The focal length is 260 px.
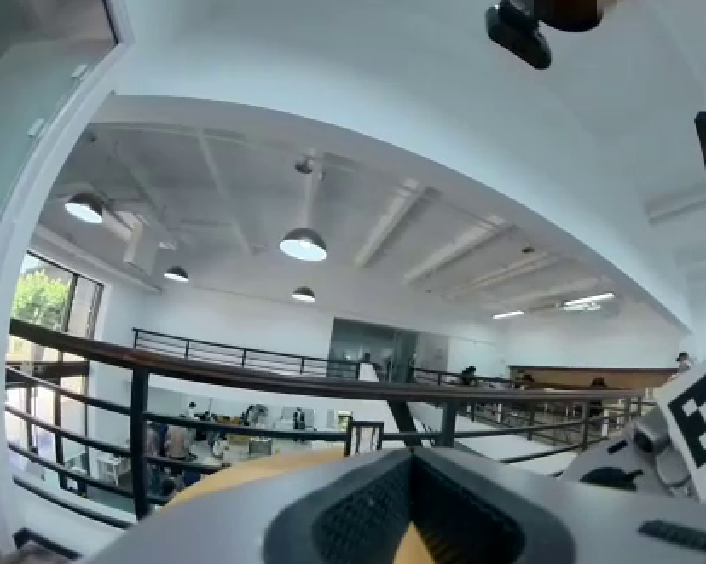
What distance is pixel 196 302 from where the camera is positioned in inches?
211.56

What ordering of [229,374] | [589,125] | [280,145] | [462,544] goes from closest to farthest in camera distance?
1. [462,544]
2. [229,374]
3. [589,125]
4. [280,145]

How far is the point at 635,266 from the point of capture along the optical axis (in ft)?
5.183

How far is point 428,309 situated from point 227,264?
480.8 centimetres

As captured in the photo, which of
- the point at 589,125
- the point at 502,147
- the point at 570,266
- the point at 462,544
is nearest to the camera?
the point at 462,544

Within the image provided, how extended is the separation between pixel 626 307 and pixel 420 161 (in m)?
5.647

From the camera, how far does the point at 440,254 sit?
4.847 metres

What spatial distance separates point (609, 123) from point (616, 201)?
0.815 metres

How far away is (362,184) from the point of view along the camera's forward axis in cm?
369.1

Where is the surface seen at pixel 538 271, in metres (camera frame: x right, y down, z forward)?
(3.450, -0.303, 4.097)

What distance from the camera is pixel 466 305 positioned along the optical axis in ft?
19.557

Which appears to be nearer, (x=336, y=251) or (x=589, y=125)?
(x=589, y=125)

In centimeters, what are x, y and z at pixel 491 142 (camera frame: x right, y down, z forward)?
(81.4, -90.5, 138.3)

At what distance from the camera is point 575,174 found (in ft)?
5.296

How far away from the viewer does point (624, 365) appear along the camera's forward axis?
3057 mm

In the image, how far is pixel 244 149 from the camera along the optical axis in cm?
317.9

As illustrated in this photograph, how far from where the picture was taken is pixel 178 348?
5045 millimetres

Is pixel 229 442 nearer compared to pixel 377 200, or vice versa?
pixel 377 200

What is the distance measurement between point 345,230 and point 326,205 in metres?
0.812

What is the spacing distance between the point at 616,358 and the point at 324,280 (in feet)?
21.330

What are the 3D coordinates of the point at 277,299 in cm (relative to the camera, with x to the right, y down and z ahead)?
(-167.4, 35.1, 570.6)

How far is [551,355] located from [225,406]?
7825 mm

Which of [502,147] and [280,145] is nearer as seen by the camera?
[502,147]
